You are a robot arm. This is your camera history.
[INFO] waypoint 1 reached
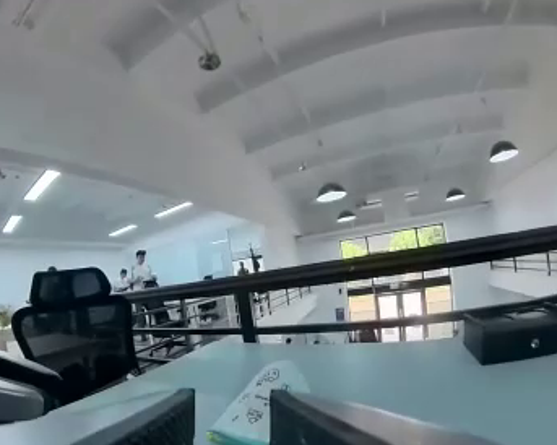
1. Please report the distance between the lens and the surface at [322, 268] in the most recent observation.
86 cm
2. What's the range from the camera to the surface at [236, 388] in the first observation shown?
48 cm
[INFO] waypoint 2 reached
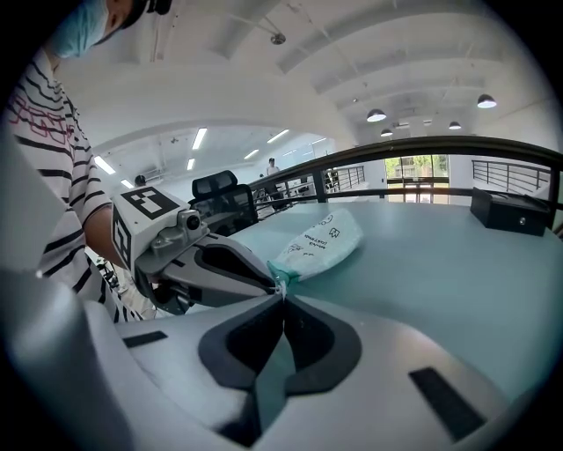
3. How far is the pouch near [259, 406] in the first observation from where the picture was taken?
32 cm
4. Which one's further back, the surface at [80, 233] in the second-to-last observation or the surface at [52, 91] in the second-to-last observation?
the surface at [80, 233] in the second-to-last observation
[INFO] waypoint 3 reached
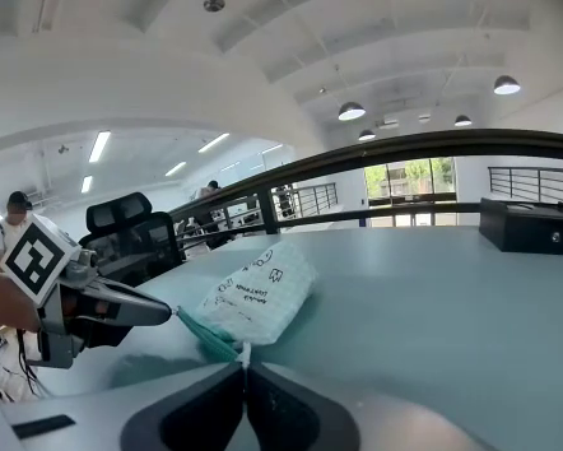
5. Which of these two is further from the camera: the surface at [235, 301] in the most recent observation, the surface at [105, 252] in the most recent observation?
the surface at [105, 252] in the most recent observation
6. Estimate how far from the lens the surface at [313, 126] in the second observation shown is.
320 cm
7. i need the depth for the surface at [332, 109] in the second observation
356 cm
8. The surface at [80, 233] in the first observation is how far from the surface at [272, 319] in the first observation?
471 cm
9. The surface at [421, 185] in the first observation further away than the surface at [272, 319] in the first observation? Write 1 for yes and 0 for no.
1
